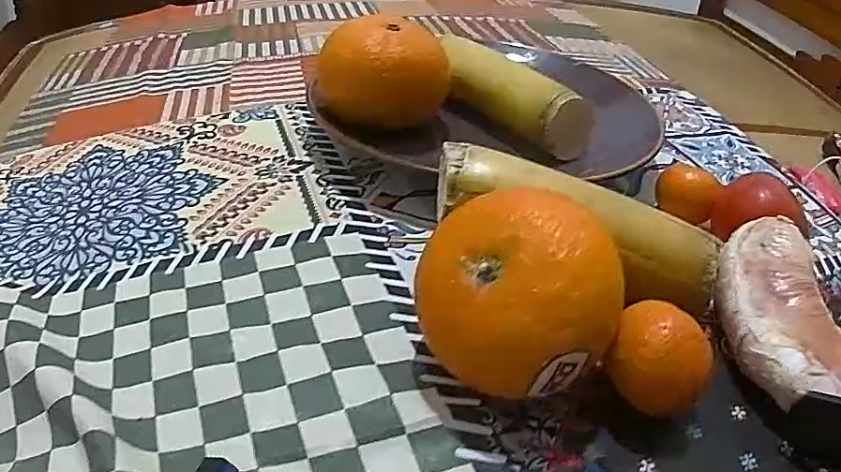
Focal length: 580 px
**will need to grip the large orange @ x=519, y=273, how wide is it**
0.060 m.

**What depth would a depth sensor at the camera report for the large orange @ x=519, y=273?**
0.150 m.

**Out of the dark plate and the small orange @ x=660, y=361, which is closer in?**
The small orange.

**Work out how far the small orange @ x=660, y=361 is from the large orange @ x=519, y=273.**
0.051 m.

